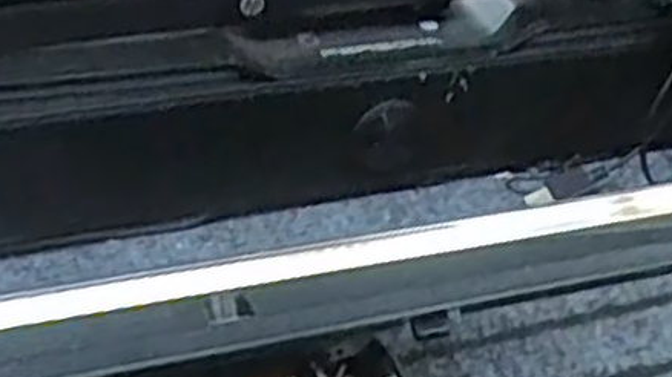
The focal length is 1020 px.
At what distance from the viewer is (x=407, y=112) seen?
0.45 meters

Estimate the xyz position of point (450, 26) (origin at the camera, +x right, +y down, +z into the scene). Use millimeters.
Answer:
(52, -73, 465)

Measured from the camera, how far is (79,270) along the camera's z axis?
430mm

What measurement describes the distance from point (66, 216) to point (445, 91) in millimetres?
175

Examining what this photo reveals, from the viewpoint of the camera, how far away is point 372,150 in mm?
455

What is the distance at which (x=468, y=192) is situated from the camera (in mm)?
495

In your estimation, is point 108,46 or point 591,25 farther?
point 591,25

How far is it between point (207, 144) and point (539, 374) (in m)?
0.17

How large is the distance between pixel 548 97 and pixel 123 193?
0.20 meters

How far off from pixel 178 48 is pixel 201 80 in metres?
0.02

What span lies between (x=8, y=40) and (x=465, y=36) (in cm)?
19.4

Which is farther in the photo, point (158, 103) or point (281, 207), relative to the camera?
point (281, 207)

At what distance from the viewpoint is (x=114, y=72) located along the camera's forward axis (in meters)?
0.41

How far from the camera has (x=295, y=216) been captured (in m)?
0.47

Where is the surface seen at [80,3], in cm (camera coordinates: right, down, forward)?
(-9.9, -7.1, 39.8)

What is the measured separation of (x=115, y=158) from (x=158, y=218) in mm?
38

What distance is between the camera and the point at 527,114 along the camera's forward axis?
1.610 ft

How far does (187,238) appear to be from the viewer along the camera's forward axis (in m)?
0.45

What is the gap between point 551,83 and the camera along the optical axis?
0.49 metres

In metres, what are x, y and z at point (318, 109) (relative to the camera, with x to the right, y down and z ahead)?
(-0.008, -0.034, 0.437)
